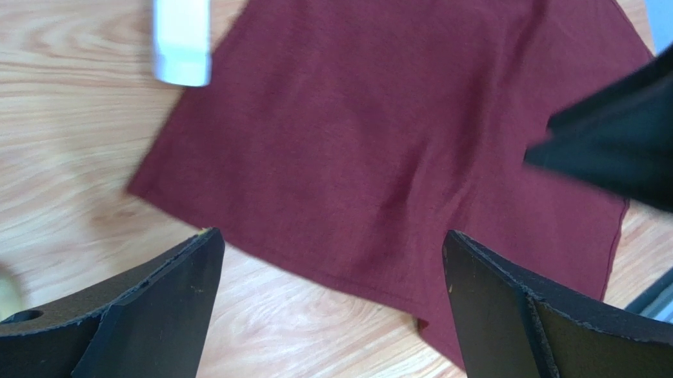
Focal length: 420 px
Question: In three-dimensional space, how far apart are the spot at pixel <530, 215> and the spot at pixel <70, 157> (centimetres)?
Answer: ~39.1 centimetres.

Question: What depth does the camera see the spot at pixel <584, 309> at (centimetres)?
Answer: ~8.1 centimetres.

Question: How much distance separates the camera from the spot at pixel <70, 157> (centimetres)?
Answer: ~23.1 centimetres.

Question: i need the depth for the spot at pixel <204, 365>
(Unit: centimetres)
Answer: ~25.7 centimetres.

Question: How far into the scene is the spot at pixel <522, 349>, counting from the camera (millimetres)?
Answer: ~87 millimetres.

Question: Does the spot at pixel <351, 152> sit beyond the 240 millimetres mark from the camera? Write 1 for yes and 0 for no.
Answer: 1

